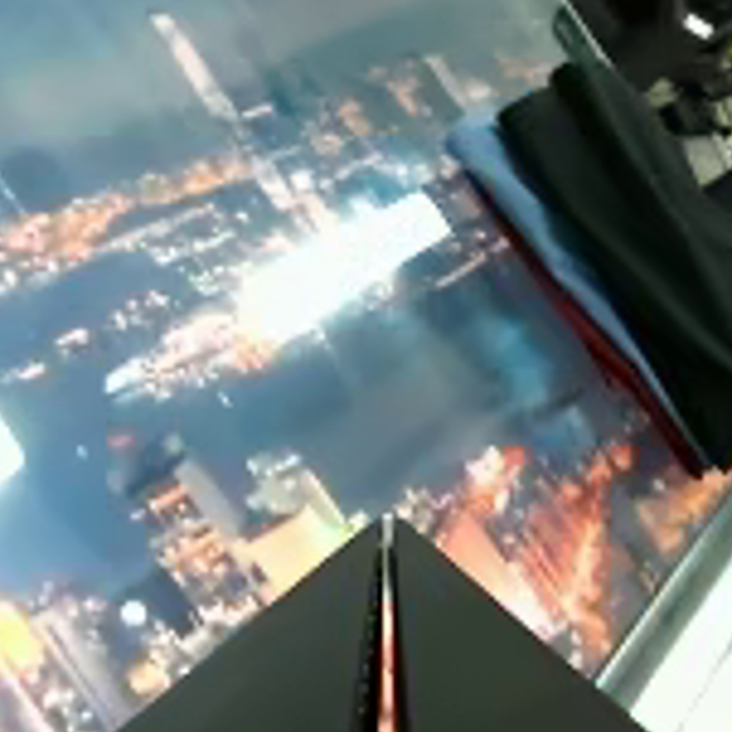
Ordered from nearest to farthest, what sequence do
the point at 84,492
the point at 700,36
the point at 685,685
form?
the point at 84,492 < the point at 685,685 < the point at 700,36

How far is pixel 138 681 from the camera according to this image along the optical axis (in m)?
0.582

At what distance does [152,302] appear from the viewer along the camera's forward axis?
27.20 inches

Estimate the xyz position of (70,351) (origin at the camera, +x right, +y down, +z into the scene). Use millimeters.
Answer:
(-162, -8, 642)

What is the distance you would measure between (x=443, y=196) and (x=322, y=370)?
0.752 feet

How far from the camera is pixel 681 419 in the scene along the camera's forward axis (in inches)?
37.37

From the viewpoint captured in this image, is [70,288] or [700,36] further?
[700,36]

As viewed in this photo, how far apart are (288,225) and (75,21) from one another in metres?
0.187

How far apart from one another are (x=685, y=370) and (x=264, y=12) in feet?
1.434

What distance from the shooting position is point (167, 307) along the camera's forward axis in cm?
69.6

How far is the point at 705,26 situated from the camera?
194.2 cm

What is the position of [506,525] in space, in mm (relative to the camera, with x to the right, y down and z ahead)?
(97, 111, 802)

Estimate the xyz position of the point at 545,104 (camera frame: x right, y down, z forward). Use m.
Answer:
(0.149, -0.218, 0.973)

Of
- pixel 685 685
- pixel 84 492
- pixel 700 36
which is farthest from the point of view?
pixel 700 36

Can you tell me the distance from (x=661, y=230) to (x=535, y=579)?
32.3 cm

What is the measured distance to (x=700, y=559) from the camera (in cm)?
92.4

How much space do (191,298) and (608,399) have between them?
15.10 inches

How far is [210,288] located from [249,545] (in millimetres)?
166

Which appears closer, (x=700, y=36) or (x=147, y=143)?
(x=147, y=143)

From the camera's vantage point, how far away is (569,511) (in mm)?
849

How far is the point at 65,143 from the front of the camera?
2.304 ft

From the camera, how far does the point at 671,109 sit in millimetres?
2865
